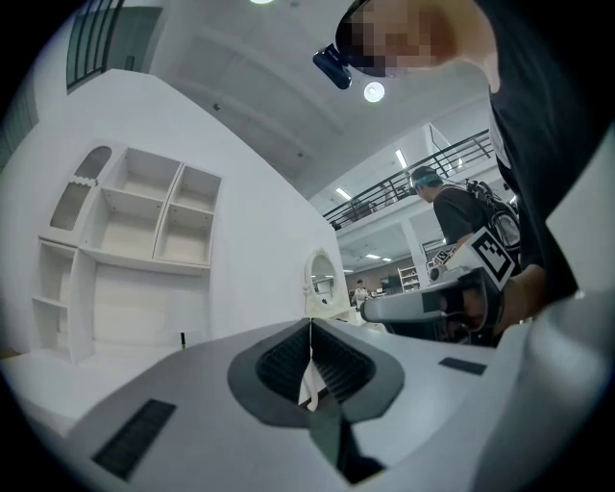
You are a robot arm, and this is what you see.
> Estimate depth: the spot at [307, 143].
a: 896cm b: 462cm
b
> What's the distance to the spot at [227, 121] from the camera position?
a: 542cm b: 337cm
b
> Of the spot at [205, 195] and the spot at [258, 123], which one is farther from the camera?
a: the spot at [205, 195] b: the spot at [258, 123]
b
> Along the viewing direction, how far away is the spot at [222, 320]?
a: 154cm b: 78cm
b
> How far off is the spot at [385, 199] from whoever took this picture?
a: 188cm b: 379cm
b
